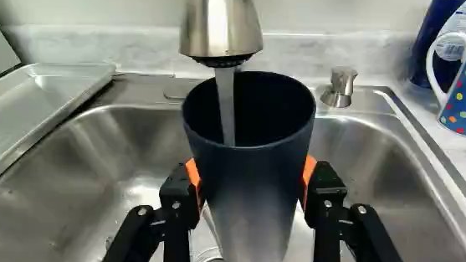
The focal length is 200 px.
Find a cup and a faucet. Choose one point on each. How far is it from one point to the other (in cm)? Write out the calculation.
Cup: at (253, 177), depth ~ 10.0 cm
Faucet: at (336, 95), depth ~ 34.4 cm
Gap in the image plane ~ 16.4 cm
Depth gap = 34.4 - 10.0 = 24.4 cm
Straight-line distance = sqrt(gap in the image plane**2 + depth gap**2) = sqrt(16.4**2 + 24.4**2) = 29.4 cm
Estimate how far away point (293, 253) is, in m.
0.36
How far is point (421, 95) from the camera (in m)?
0.36
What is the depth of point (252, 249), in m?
0.15
